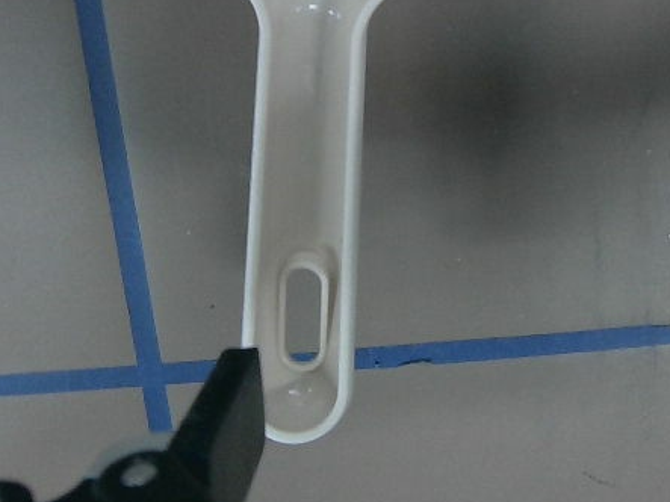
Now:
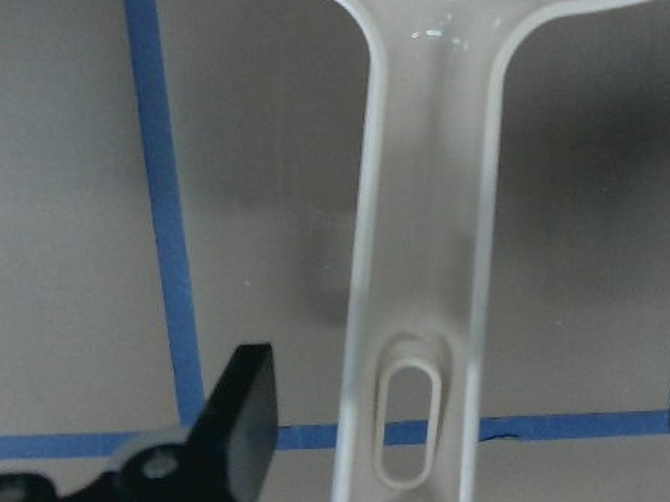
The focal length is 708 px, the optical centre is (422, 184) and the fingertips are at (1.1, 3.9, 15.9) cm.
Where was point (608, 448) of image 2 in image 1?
[509, 368]
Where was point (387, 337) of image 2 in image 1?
[283, 251]
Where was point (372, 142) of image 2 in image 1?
[262, 98]
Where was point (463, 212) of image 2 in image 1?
[339, 151]
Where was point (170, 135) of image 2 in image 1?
[117, 106]
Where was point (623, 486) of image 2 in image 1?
[525, 402]
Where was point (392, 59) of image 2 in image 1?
[277, 29]
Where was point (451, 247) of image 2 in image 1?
[333, 179]
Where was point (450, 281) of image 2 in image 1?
[335, 205]
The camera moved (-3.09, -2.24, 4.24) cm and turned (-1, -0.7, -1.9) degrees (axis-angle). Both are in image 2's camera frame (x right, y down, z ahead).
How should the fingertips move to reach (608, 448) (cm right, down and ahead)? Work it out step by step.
Match in image 1: (509, 368)
Lens distortion: small
Without the rotation = (509, 368) rotated by (1, 0.7, 1.9) degrees = (511, 358)
Disparity in x = 511 - 608 = -97 px
Pixels from centre = 511 - 422 = 89 px
Depth = (focal length · move right - pixels from centre · move ahead) / disparity = (708 · (-3.09) - 89 · 4.24) / (-97) = (-2187.72 - 377.36) / (-97) = -2565.08 / (-97) = 26.4 cm
Right of the camera = (x - centre x) · depth / focal length = (608 - 422) · 26.4 / 708 = 6.9 cm
Down from the camera = (y - centre y) · depth / focal length = (448 - 184) · 26.4 / 708 = 9.8 cm
Offset = (right, down, depth) - fingertips = (6.9, 9.8, 26.4) - (1.1, 3.9, 15.9) = (5.8, 5.9, 10.5) cm
Is that point where the fingertips would close? no
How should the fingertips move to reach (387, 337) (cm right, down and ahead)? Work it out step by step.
Match in image 1: (283, 251)
Lens distortion: small
Without the rotation = (283, 251) rotated by (1, 0.7, 1.9) degrees = (290, 234)
Disparity in y = 234 - 337 = -103 px
Pixels from centre = 234 - 184 = 50 px
Depth = (focal length · move down - pixels from centre · move ahead) / disparity = (708 · (-2.24) - 50 · 4.24) / (-103) = (-1585.92 - 212) / (-103) = -1797.92 / (-103) = 17.5 cm
Right of the camera = (x - centre x) · depth / focal length = (387 - 422) · 17.5 / 708 = -0.9 cm
Down from the camera = (y - centre y) · depth / focal length = (337 - 184) · 17.5 / 708 = 3.8 cm
Offset = (right, down, depth) - fingertips = (-0.9, 3.8, 17.5) - (1.1, 3.9, 15.9) = (-2.0, -0.1, 1.6) cm
Is that point where the fingertips would close? no
